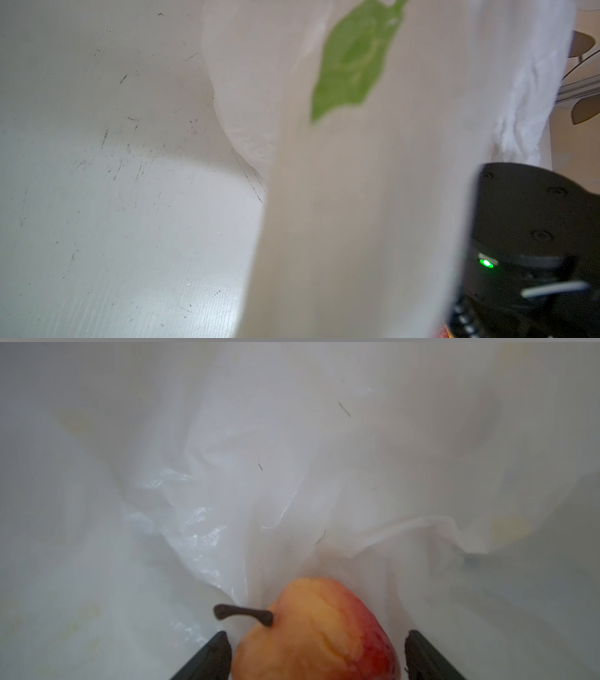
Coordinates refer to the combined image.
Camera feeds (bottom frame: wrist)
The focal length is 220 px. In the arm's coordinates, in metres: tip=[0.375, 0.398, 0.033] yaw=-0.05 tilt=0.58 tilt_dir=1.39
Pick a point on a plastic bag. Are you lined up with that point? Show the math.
Plastic bag: at (303, 460)
Spot straight below the gripper: (316, 644)
Error right in the image ~ -0.005 m
Error up in the image ~ 0.079 m
Image right, in the arm's axes = (cos(yaw), sin(yaw)) = (cos(-0.05), sin(-0.05)) = (0.999, -0.050)
Image up, in the arm's axes = (-sin(yaw), cos(yaw)) = (0.050, 0.999)
Move = error right * image right + error up * image up = -0.005 * (0.999, -0.050) + 0.079 * (0.050, 0.999) = (-0.001, 0.079) m
New position = tip + move = (0.375, 0.398) + (-0.001, 0.079) = (0.374, 0.477) m
Length of the move = sqrt((-0.001)**2 + 0.079**2) = 0.079 m
Lined up (within 0.02 m)? 0.079 >= 0.02, so no
